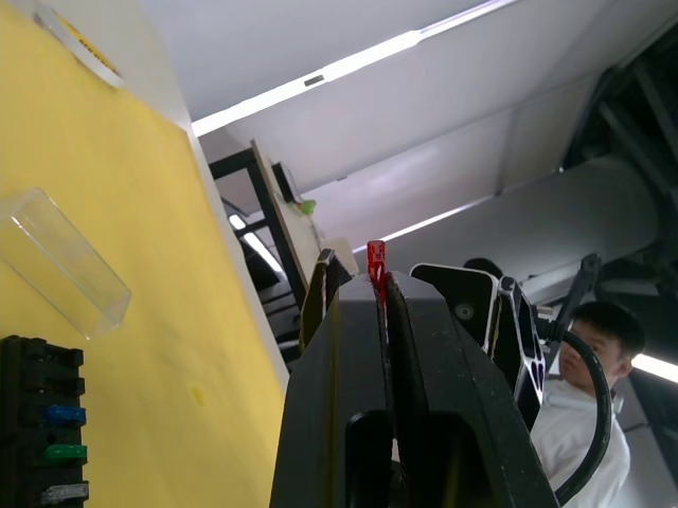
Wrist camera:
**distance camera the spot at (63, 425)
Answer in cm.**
roughly 17.6 cm

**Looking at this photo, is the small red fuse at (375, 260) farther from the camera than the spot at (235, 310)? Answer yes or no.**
no

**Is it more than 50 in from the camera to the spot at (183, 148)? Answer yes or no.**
no

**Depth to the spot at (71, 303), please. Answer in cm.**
roughly 24.6 cm

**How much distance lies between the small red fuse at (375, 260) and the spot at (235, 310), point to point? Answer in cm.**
roughly 46.9 cm

